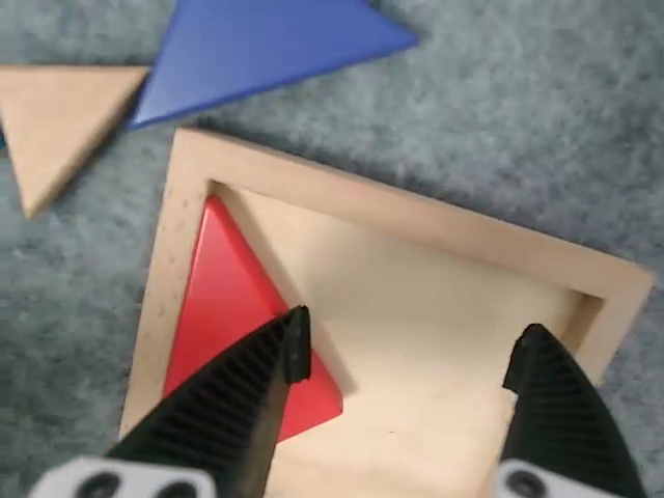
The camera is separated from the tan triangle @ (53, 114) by 11.4 cm.
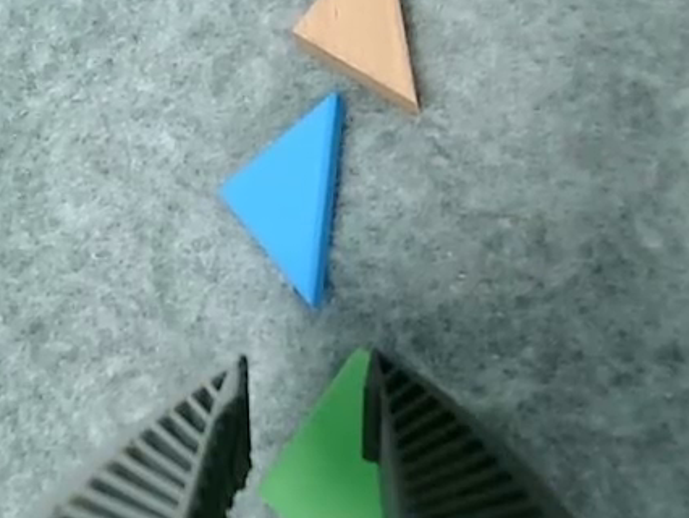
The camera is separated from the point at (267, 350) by 16.1 cm.
